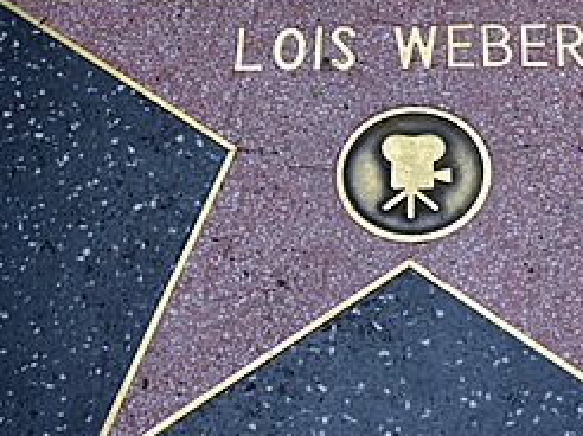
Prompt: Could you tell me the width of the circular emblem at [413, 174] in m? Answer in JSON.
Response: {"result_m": 0.15}

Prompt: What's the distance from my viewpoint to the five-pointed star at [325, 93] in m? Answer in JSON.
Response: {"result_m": 1.78}

